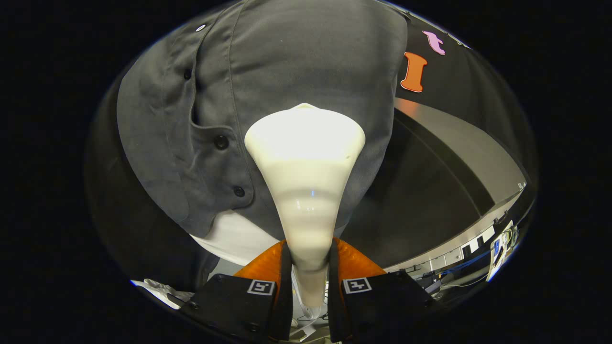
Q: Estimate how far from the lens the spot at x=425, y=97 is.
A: Somewhere near 66.4 centimeters.
